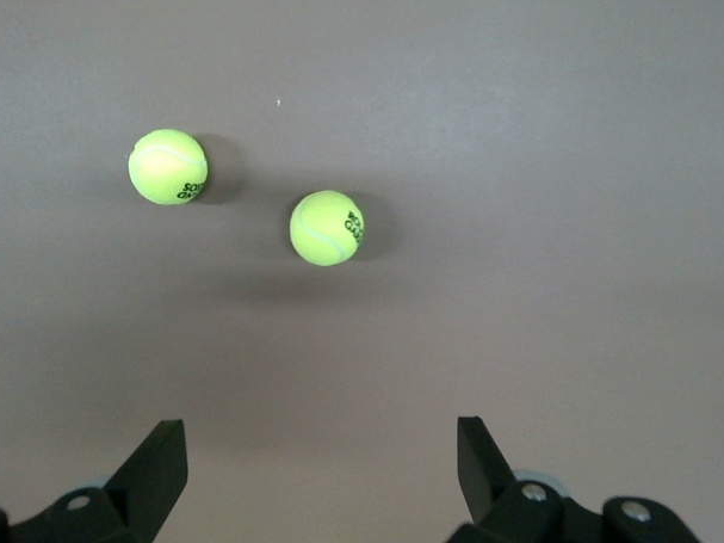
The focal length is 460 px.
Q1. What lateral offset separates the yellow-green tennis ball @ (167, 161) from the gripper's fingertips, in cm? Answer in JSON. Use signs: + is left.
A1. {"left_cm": 14.5}

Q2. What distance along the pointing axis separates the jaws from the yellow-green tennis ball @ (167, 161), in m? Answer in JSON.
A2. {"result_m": 0.247}

